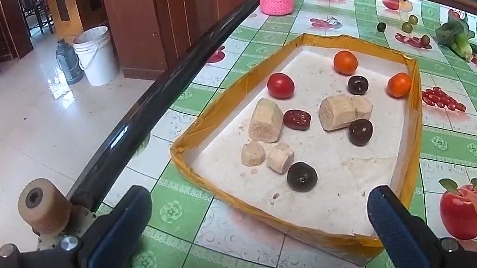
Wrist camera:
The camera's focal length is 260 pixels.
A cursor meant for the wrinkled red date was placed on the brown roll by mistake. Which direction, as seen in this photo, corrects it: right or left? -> right
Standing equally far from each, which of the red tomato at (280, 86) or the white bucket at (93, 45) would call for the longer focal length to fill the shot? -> the red tomato
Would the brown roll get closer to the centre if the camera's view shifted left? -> yes
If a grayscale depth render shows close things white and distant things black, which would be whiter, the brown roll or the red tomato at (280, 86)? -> the brown roll
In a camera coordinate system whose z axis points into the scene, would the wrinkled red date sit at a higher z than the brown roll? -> yes
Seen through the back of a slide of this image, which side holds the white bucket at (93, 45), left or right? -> right
